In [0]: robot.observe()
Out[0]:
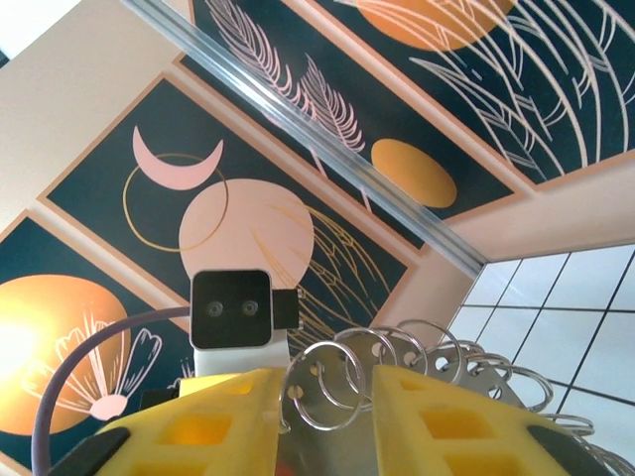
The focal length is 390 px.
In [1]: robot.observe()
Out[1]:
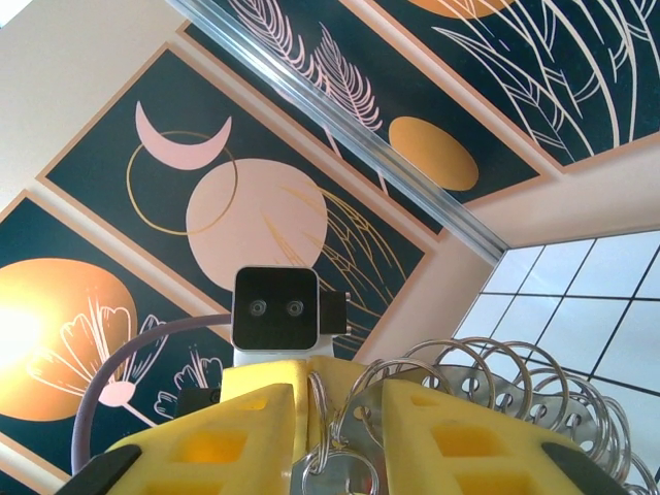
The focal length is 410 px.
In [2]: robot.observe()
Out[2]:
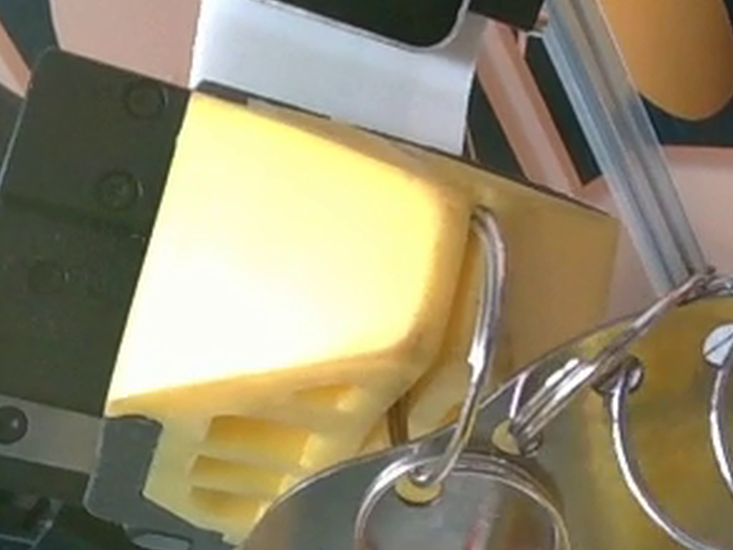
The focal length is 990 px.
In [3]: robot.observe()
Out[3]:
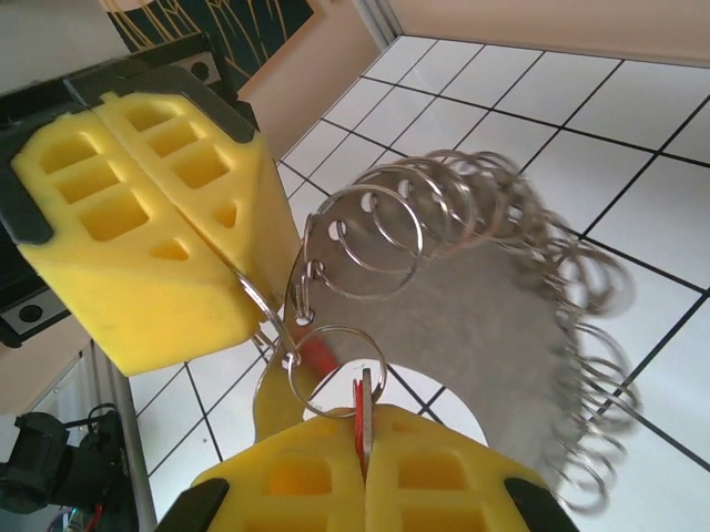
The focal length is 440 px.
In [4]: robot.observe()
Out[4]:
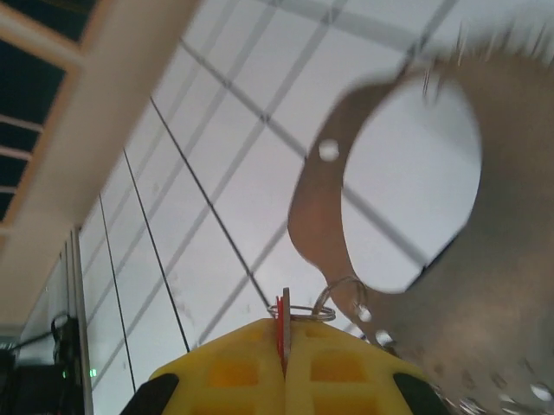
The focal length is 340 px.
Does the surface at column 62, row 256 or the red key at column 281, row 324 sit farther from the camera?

The surface at column 62, row 256.

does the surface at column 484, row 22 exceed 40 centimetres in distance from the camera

No.

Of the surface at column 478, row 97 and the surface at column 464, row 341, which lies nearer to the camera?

The surface at column 464, row 341.

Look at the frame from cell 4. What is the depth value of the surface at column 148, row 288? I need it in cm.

39.0 centimetres.

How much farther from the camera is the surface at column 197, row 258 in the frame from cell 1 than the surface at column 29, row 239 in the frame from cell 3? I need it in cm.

63.3 centimetres.

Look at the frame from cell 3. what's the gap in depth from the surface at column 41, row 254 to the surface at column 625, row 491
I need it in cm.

19.7 centimetres.

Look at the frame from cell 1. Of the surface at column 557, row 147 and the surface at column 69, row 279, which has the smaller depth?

The surface at column 557, row 147.

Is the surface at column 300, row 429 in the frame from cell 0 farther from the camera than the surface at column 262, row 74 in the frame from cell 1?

No.

